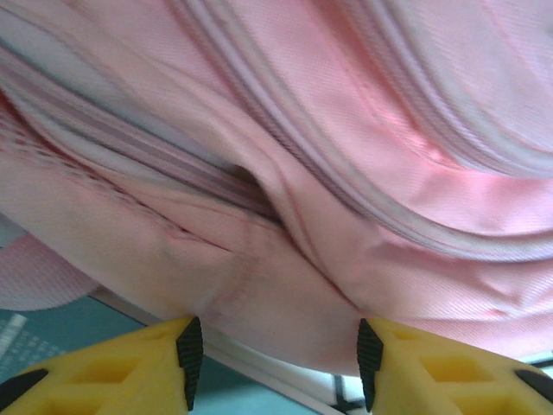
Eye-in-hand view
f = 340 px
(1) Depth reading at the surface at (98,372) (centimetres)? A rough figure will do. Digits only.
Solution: 7
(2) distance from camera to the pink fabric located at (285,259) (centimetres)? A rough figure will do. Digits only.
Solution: 10
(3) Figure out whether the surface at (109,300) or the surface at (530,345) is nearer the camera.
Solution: surface at (109,300)
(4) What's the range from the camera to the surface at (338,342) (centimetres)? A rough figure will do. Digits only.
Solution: 10
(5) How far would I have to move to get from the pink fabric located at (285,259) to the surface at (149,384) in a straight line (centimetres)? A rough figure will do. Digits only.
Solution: 5
